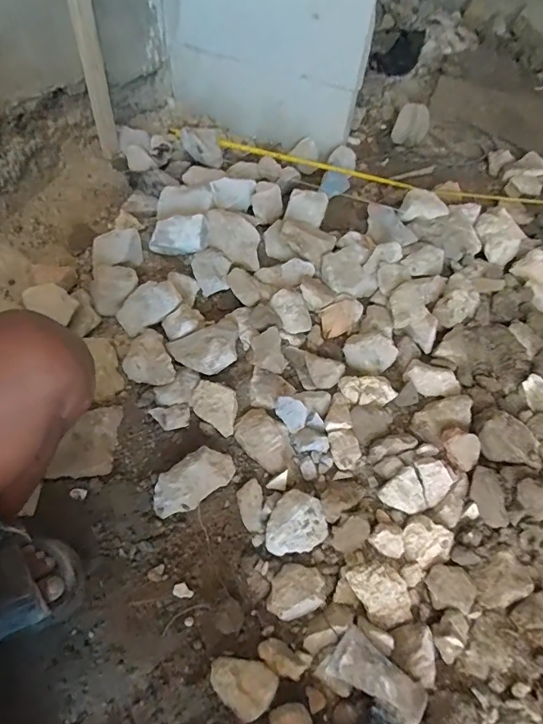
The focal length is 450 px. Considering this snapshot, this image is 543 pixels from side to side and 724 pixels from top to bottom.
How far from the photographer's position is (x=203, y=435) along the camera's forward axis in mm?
694

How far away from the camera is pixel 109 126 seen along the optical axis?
3.440 feet

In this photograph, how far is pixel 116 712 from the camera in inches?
20.00

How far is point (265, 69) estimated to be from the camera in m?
1.173

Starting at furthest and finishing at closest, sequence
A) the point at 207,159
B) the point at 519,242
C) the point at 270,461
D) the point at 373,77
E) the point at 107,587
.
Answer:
the point at 373,77 > the point at 207,159 > the point at 519,242 > the point at 270,461 > the point at 107,587

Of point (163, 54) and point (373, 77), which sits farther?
point (373, 77)

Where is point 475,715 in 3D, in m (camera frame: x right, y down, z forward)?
(0.223, 0.386, 0.486)

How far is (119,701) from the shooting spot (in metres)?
0.515

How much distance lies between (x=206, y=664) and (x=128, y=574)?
0.482 ft

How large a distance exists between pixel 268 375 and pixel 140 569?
33.6 cm

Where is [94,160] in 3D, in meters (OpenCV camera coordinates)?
(-0.428, -0.487, 1.079)

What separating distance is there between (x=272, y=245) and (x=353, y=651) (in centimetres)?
72.7

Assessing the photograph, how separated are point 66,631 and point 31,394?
37.0 cm

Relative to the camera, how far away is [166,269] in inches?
34.92

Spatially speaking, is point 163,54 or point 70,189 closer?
point 70,189

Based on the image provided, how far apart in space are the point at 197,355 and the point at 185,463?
0.589 ft

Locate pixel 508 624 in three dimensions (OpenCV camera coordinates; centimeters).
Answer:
(28.8, 32.0, 54.3)

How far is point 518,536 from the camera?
0.602 meters

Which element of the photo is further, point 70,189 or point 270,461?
point 70,189

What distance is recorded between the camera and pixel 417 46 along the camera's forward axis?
155.7 cm

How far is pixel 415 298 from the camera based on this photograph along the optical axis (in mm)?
804

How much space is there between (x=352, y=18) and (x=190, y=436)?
95.9 centimetres

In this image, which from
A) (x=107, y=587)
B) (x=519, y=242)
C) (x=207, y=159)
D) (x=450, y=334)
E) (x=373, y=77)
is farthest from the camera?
(x=373, y=77)
